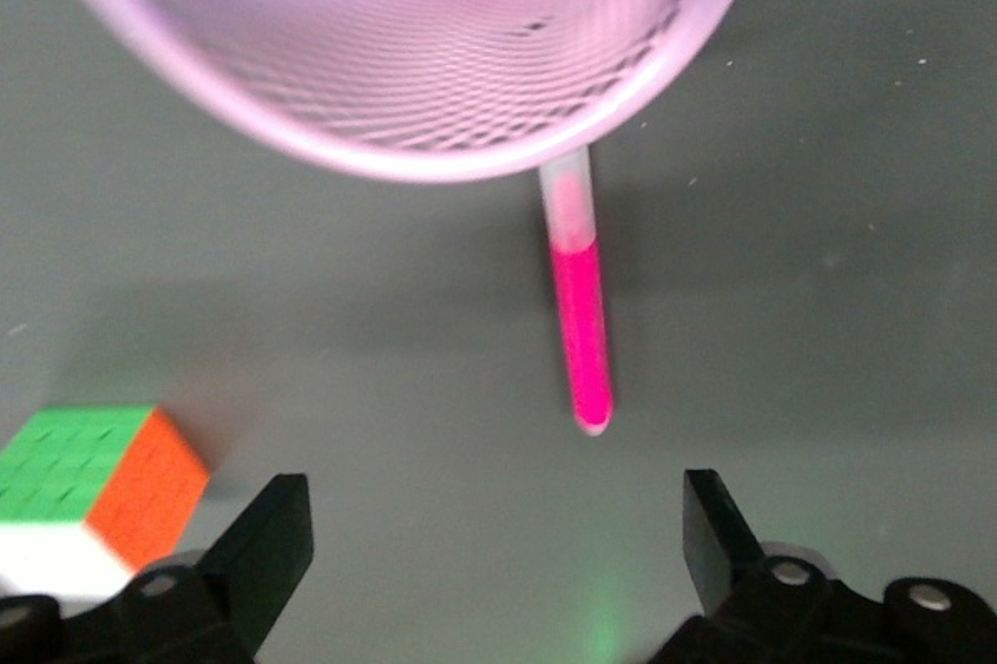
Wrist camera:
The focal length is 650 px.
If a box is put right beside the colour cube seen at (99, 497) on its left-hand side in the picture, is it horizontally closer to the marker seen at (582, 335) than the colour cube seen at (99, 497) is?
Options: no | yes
no
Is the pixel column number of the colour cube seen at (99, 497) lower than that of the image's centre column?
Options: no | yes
yes
